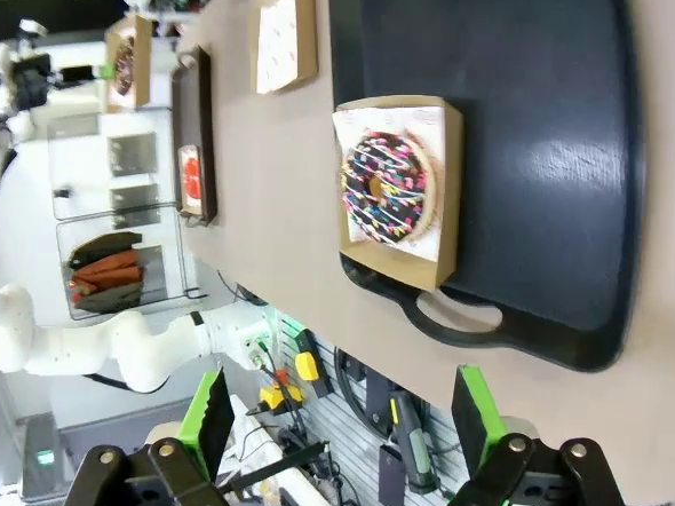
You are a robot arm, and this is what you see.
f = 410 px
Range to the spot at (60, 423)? roughly 3385 millimetres
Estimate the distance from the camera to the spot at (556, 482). roughly 80 millimetres
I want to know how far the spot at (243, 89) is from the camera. roughly 647 millimetres
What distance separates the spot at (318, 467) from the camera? roughly 920 millimetres
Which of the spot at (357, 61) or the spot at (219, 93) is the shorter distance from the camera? the spot at (357, 61)
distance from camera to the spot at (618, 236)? roughly 215 millimetres
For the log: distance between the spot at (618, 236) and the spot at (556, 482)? roughly 192 millimetres
